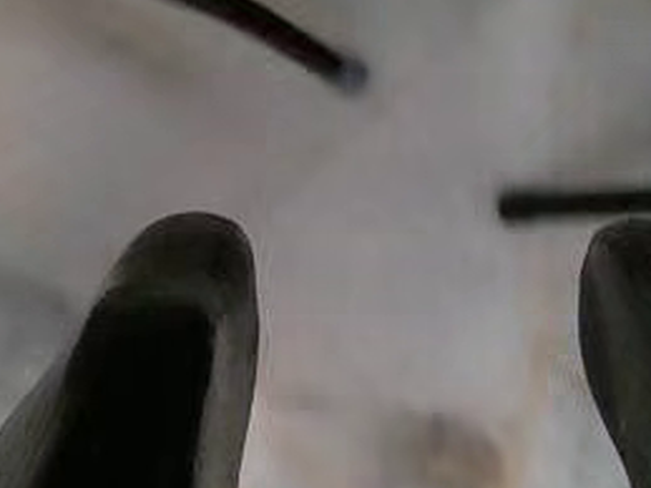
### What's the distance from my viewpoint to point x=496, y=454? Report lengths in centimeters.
approx. 68.1 centimetres

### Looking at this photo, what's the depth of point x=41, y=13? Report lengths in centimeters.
approx. 66.7 centimetres

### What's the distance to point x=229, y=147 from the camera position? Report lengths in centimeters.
approx. 67.5 centimetres

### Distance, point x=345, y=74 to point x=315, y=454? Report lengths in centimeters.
approx. 25.0 centimetres

